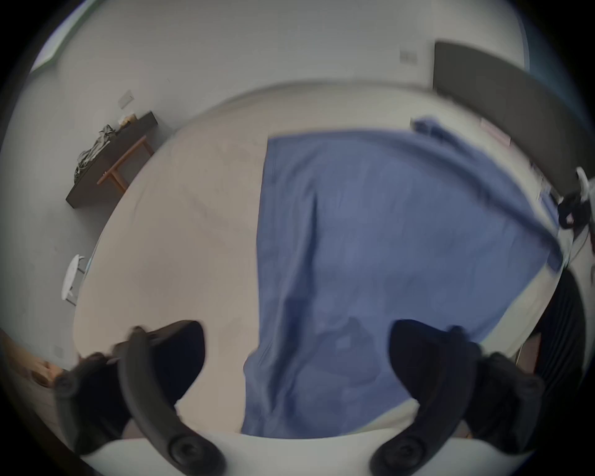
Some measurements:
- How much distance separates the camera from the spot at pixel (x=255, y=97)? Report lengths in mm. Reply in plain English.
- Seen from the camera, the spot at pixel (x=255, y=97) lies at a depth of 797 millimeters.
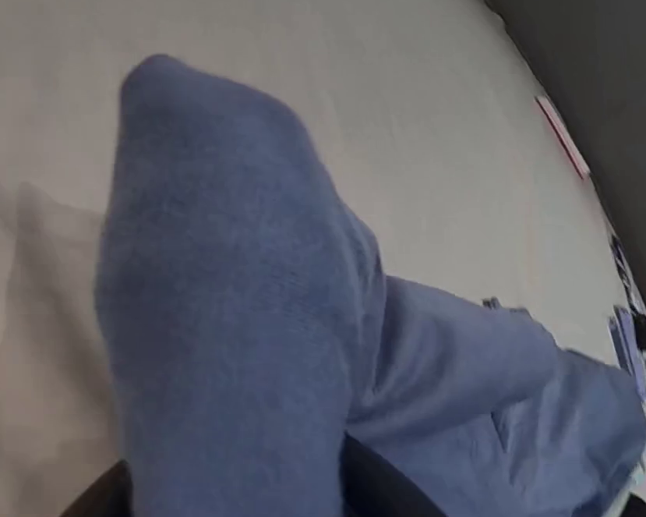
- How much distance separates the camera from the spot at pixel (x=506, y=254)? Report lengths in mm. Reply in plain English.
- Seen from the camera, the spot at pixel (x=506, y=254) lies at a depth of 376 millimeters.
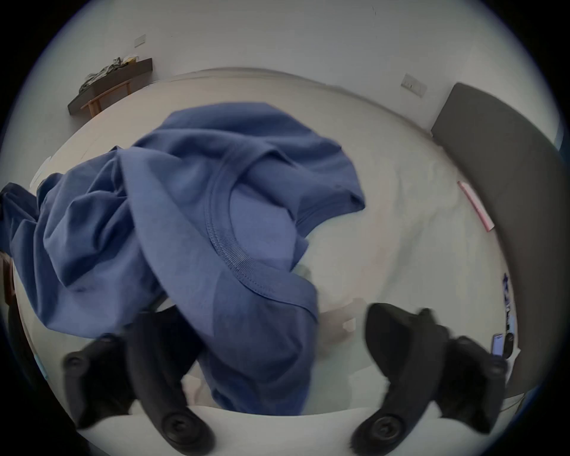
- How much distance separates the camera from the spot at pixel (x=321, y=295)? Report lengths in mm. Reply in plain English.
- Seen from the camera, the spot at pixel (x=321, y=295) lies at a depth of 120 millimeters.
